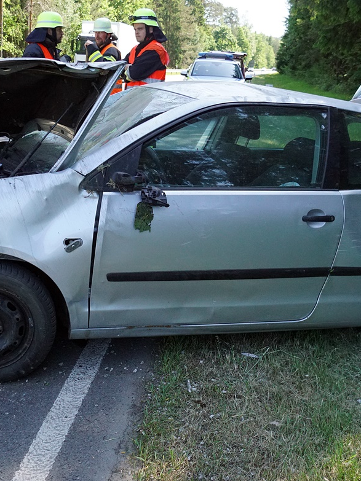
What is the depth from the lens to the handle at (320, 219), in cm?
278.1
